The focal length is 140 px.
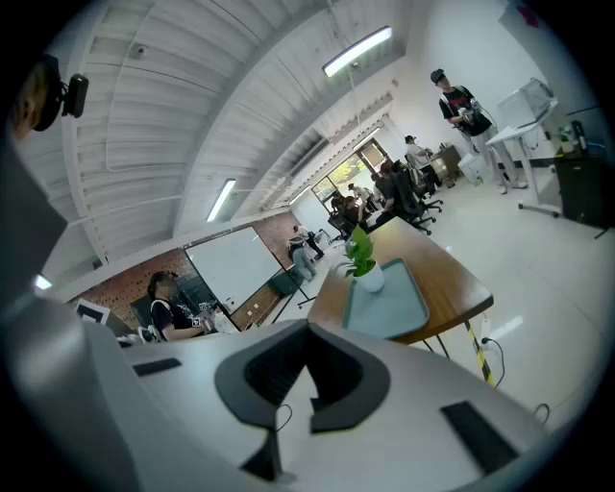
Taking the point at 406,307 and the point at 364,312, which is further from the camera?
the point at 364,312

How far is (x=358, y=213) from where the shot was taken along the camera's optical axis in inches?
98.85

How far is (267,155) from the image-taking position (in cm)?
285.1

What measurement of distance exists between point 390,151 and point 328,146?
7.719 ft

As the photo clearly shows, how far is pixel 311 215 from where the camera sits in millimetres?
4999

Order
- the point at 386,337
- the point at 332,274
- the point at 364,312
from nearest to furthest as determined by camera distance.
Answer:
the point at 386,337 < the point at 364,312 < the point at 332,274

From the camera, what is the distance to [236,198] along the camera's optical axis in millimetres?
3596

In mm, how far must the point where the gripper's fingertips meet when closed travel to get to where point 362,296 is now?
477

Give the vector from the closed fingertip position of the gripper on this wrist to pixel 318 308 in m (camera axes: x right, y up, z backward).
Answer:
(0.058, -0.243, -0.530)

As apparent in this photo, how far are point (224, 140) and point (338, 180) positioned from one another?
149.83 inches

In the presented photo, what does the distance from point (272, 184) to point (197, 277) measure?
3.375 m

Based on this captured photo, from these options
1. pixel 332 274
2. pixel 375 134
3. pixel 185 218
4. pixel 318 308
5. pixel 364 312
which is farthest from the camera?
pixel 375 134

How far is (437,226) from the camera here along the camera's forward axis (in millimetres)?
1820

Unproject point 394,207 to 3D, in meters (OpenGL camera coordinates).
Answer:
(1.245, 0.542, -1.865)

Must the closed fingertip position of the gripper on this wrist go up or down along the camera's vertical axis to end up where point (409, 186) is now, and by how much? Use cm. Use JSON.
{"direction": "up", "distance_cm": 84.3}

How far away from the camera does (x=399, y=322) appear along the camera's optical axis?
307 mm

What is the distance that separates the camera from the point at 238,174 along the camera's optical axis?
2795mm

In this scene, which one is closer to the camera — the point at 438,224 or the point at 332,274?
the point at 332,274

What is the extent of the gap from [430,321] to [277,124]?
3.153 metres

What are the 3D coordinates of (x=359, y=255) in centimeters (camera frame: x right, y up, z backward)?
(17.0, -3.3, -45.4)

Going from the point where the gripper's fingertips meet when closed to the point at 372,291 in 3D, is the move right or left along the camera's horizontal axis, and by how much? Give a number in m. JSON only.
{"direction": "right", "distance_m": 0.234}

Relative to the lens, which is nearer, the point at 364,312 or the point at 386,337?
the point at 386,337

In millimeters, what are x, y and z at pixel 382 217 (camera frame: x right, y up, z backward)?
(1139, 411, -2029)

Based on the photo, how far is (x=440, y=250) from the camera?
0.390 m

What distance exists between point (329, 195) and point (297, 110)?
2.918 meters

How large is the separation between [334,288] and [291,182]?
4230 mm

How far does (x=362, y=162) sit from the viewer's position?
4.326m
